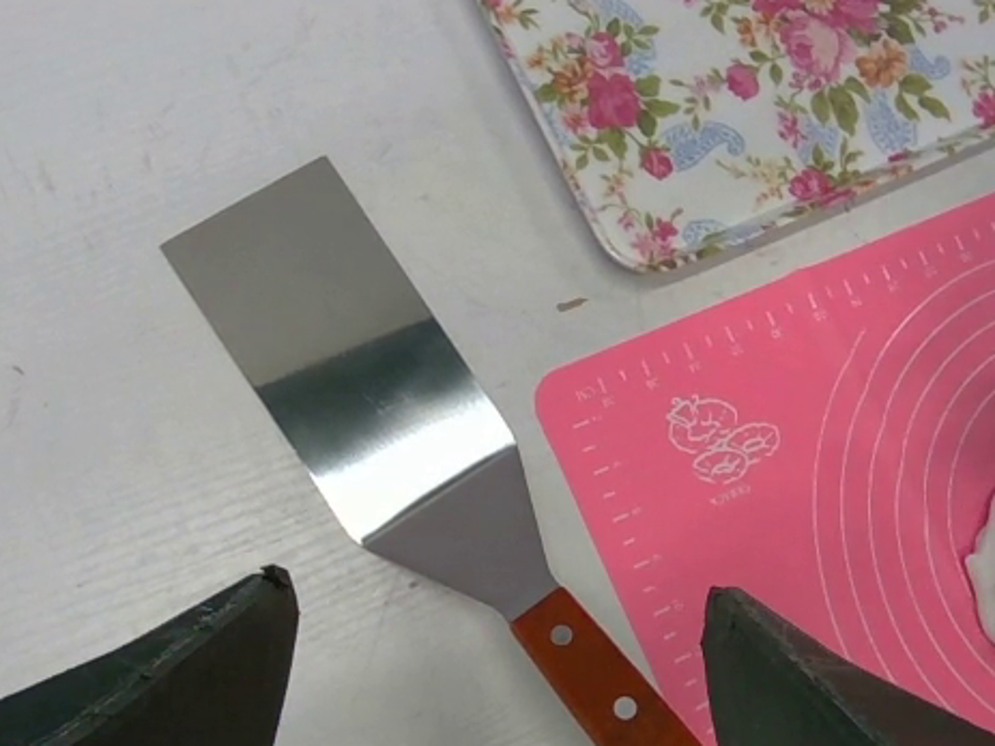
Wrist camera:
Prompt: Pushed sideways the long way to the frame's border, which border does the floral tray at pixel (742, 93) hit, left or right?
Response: left

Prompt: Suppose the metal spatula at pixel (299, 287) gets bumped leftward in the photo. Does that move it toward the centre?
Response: no

